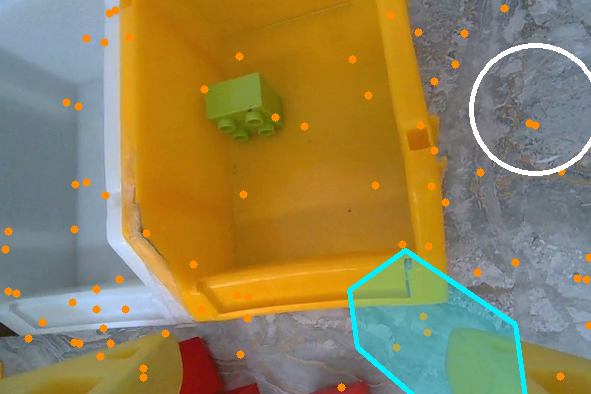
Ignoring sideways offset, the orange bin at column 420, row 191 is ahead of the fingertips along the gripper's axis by 4.6 centimeters.
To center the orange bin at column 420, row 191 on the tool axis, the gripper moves 3.5 centimeters right and 2.1 centimeters up.
